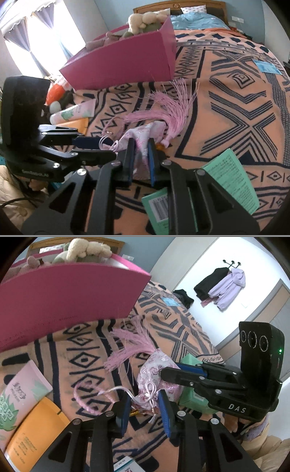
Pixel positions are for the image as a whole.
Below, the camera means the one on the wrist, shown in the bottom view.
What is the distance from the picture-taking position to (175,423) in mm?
71

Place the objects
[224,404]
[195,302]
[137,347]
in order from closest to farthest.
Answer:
[224,404], [137,347], [195,302]

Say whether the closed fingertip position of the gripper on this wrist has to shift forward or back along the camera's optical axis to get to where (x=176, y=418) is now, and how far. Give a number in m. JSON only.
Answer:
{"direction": "back", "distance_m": 0.055}

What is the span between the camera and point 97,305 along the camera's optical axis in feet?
0.419

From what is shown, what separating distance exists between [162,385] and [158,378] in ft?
0.035

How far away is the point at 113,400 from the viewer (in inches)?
4.99

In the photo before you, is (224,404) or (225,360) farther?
(225,360)

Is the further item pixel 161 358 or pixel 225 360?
pixel 225 360

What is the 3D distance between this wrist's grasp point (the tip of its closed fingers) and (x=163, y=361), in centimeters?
4.7

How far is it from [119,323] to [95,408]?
141 mm

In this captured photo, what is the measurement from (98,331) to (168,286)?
6.664 ft

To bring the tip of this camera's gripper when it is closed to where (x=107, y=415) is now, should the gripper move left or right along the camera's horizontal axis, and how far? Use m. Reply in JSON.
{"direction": "left", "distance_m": 0.028}

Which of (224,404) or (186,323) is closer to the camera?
(224,404)

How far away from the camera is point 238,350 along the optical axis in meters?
1.023

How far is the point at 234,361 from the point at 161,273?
6.537ft

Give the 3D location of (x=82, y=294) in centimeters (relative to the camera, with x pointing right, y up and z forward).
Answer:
(-7.5, 8.3, 9.6)

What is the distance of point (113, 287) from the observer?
0.115 m

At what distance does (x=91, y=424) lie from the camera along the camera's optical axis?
67 mm

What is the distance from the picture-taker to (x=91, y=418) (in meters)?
0.102

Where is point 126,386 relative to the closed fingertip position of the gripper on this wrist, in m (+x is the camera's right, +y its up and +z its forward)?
(-0.026, 0.005, 0.014)

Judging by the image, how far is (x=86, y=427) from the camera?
0.208 feet

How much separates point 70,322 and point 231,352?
156.3cm

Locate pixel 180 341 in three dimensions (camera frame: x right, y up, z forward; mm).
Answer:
(93, 61, 280)

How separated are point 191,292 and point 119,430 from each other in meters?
1.861

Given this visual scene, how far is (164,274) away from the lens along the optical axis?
159.0 cm

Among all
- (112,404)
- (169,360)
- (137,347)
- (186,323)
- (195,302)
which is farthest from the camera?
(195,302)

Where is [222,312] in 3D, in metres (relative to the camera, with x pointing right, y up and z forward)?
(0.991, 0.680, 1.072)
